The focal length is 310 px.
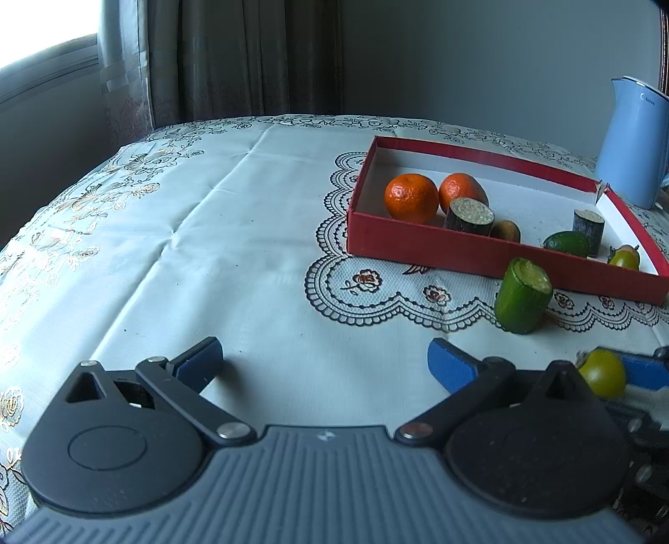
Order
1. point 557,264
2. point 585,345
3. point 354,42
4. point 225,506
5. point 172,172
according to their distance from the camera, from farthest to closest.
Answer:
1. point 354,42
2. point 172,172
3. point 557,264
4. point 585,345
5. point 225,506

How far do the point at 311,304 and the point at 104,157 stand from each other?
74.2cm

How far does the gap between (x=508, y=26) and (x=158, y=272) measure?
124.2cm

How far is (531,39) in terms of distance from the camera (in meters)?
0.690

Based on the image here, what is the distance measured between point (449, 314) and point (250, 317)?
11.5 cm

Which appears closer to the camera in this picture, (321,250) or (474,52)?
(321,250)

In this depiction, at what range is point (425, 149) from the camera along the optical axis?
1.053ft

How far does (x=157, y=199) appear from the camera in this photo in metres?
0.284

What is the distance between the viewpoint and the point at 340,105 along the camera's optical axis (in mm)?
1179

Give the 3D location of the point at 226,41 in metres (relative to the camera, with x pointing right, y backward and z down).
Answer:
(-0.249, -0.603, -0.559)

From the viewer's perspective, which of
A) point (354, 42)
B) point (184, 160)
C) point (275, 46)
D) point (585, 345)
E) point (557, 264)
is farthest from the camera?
point (354, 42)

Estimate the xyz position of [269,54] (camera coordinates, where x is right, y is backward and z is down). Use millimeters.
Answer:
(-165, -746, -611)

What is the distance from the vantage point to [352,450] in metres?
0.055

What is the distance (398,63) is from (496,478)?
4.112 feet

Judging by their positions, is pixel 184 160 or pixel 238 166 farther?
pixel 184 160

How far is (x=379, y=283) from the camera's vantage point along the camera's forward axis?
192mm

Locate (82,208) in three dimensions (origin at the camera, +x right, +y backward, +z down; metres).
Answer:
(-0.291, -0.283, -0.068)

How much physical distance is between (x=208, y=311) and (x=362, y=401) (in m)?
0.100

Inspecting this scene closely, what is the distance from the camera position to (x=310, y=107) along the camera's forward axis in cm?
107.1

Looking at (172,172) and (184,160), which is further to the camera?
(184,160)

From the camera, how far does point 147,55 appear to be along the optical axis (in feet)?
1.528

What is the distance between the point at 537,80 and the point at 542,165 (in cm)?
87.4

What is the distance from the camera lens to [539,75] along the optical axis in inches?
29.73
